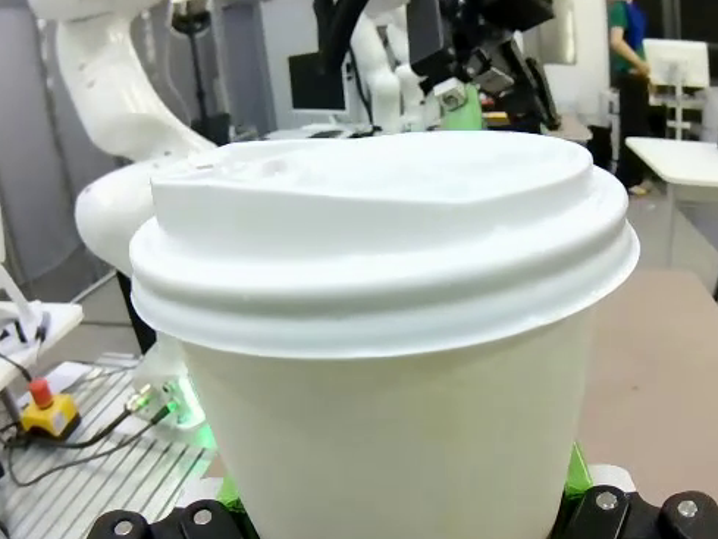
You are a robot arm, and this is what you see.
estimated depth of the point at (x=546, y=428): 8.2 centimetres
more distant of the point at (x=41, y=175) / the point at (x=353, y=451): the point at (x=41, y=175)
camera range to the point at (x=266, y=316): 6.6 centimetres
the point at (x=711, y=391)/the point at (x=593, y=100) closer to camera: the point at (x=711, y=391)
